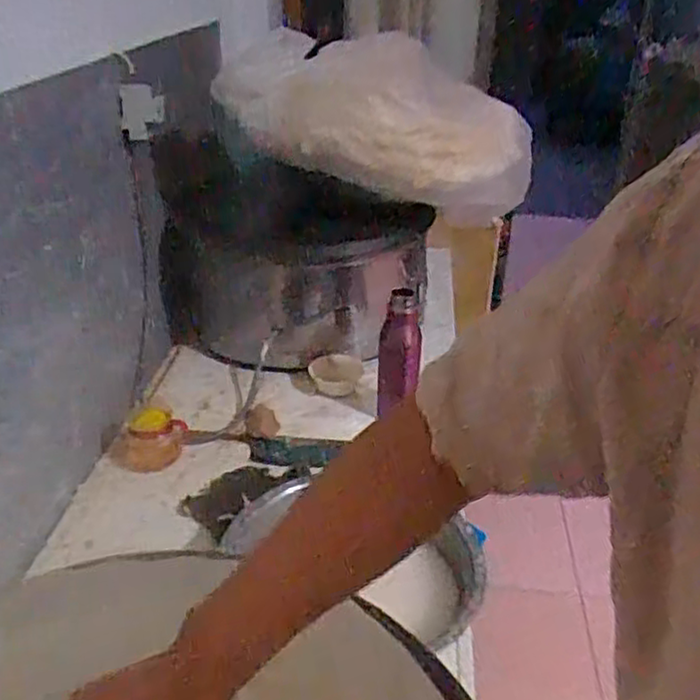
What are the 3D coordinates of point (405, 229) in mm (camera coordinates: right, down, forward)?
(106, -230, 1361)

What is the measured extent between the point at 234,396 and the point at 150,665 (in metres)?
0.993

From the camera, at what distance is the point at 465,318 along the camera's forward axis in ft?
5.314

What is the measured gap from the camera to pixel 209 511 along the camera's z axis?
3.755ft

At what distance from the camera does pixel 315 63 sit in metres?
1.242

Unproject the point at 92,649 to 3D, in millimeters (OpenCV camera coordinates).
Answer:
(-210, 244, 582)

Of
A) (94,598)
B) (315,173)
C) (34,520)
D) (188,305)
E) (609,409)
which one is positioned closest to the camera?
(609,409)

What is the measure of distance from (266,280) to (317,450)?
0.342 m

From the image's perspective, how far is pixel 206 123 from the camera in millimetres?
1253

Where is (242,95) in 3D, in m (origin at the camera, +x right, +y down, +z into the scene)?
(-0.182, -0.430, 1.207)

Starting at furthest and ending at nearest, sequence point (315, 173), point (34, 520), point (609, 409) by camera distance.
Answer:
point (315, 173)
point (34, 520)
point (609, 409)

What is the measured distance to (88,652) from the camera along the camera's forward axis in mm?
580

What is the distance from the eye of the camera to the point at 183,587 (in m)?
0.640

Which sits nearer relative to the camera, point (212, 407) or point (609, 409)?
point (609, 409)

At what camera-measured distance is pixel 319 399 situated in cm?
136.7

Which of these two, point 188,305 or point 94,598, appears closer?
point 94,598

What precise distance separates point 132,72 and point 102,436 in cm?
62.3

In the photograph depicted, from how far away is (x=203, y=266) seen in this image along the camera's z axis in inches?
52.09

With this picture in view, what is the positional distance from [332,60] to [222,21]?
0.193 m

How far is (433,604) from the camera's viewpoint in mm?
864

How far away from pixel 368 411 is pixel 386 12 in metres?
1.045

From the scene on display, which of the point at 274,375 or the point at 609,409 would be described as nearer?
the point at 609,409

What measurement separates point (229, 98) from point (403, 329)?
489 mm
